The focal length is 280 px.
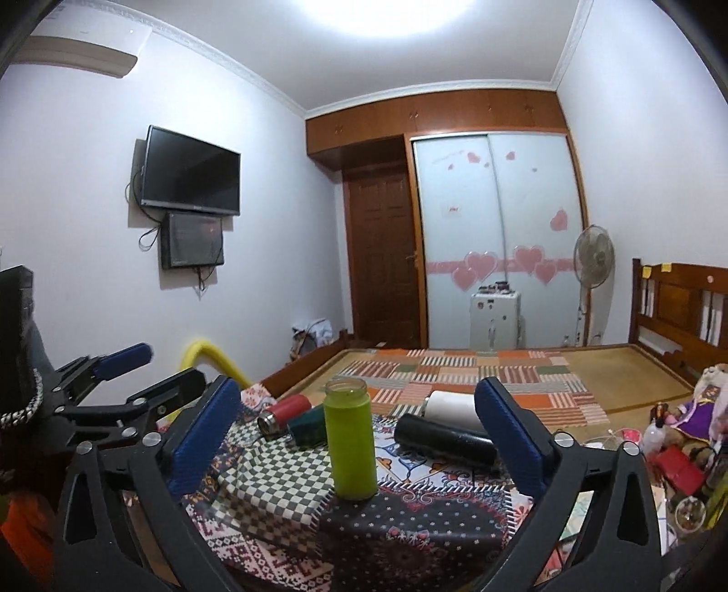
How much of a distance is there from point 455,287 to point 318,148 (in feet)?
6.138

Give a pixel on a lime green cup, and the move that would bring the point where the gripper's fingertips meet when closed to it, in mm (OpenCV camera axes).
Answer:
[350,440], offset (-8, 137, 195)

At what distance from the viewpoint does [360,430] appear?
326 mm

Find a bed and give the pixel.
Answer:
(503, 374)

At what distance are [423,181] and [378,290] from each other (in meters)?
1.348

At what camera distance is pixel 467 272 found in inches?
87.28

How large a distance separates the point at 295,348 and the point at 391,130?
2.106 m

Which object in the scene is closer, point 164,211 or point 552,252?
point 164,211

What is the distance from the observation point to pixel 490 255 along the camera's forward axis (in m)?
2.120

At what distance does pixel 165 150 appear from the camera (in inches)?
40.78

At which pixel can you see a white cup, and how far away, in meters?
(455, 402), 0.464 meters

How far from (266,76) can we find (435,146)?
5.198 feet

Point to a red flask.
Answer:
(283, 415)

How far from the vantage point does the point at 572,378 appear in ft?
3.033

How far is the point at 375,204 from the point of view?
305.1 cm

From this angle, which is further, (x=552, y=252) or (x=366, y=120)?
(x=366, y=120)

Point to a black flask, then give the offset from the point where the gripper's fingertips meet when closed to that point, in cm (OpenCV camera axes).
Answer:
[444, 440], offset (14.0, 18.3, 26.5)

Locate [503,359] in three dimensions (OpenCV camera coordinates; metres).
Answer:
(0.759, 0.298, 1.290)

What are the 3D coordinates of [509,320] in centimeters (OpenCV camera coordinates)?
(107.3, 12.7, 175.8)

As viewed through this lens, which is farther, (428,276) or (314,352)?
(428,276)

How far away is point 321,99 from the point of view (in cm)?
220.2

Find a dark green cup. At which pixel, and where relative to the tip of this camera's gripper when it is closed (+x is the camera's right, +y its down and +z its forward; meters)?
(308, 426), offset (-0.088, 0.192, 0.351)

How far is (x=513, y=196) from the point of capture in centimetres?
195.7
